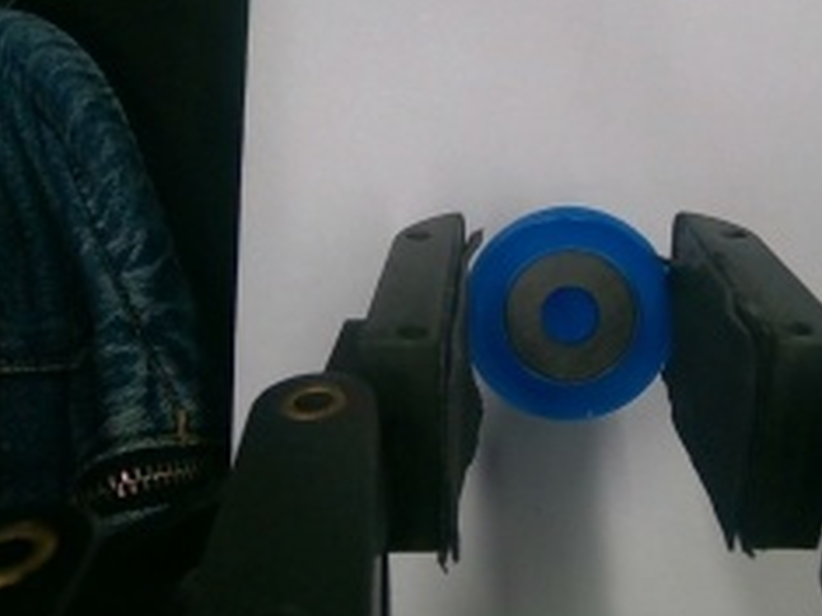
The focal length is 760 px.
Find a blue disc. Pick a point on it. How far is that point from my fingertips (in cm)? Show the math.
Where the fingertips would meet: pixel (562, 285), depth ≈ 11.2 cm
Blue disc: pixel (568, 281), depth ≈ 9.3 cm
Forward = object depth - fingertip depth = 9.3 - 11.2 = -1.9 cm
Right of the fingertips ≈ -0.1 cm
Down from the fingertips ≈ -0.2 cm
Straight-line distance = √(forward² + right² + down²) = √((-1.9)² + (-0.1)² + (-0.2)²) = 1.9 cm
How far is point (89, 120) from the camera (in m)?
0.23
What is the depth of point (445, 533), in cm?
7.6
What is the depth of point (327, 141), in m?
0.14
